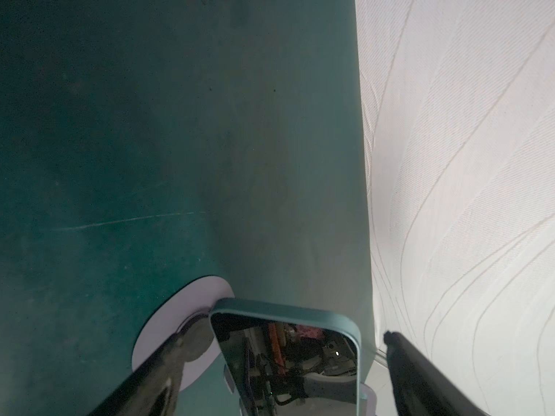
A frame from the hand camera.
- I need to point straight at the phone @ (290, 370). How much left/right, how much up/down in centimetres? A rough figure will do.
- 0 cm right and 3 cm down
